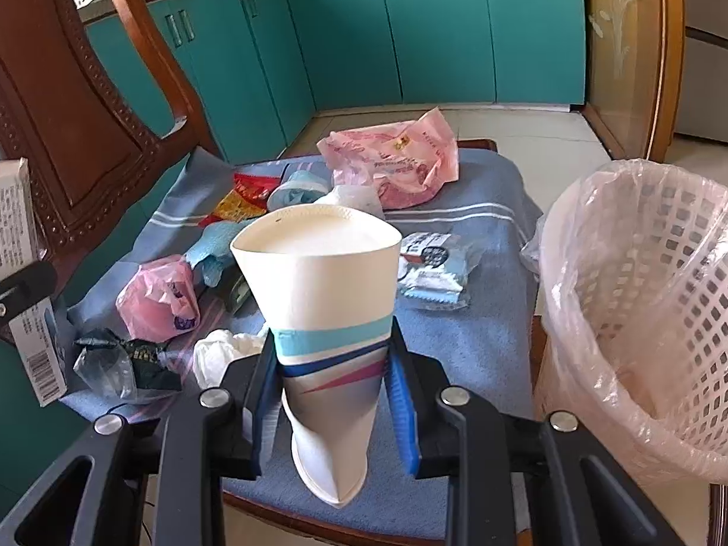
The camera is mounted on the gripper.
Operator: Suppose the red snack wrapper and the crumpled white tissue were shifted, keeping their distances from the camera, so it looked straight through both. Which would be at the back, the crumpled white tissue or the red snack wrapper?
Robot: the red snack wrapper
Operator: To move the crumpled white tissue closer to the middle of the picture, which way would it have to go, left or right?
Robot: right
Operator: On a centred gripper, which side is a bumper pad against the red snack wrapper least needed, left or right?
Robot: right
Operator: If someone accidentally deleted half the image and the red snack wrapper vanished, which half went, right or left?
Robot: left
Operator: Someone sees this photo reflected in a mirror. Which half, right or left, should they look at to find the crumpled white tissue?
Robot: right
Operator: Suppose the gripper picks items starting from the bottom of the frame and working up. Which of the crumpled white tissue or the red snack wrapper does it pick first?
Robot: the crumpled white tissue
